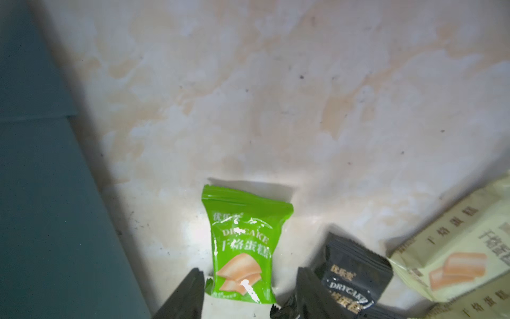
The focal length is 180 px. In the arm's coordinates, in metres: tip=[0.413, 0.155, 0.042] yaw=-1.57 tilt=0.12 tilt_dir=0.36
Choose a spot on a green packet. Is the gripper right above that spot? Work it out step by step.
Green packet: pixel (243, 238)
Where the gripper would land: (261, 246)
Gap right in the picture ≈ -0.011 m
Gap up in the picture ≈ 0.005 m
Picture right, in the arm's axes = (cos(yaw), sin(yaw)) = (cos(-1.57), sin(-1.57)) = (0.001, -1.000)
Picture up, in the arm's axes = (-sin(yaw), cos(yaw)) = (1.000, 0.001)
Move = gap right × picture right + gap up × picture up = -0.011 × (0.001, -1.000) + 0.005 × (1.000, 0.001) = (0.005, 0.011) m
Target = tip + move = (0.413, 0.155) + (0.005, 0.011) = (0.418, 0.166) m
Length of the move = √(0.005² + 0.011²) = 0.012 m
Lined up (within 0.02 m)? 0.012 < 0.02, so yes
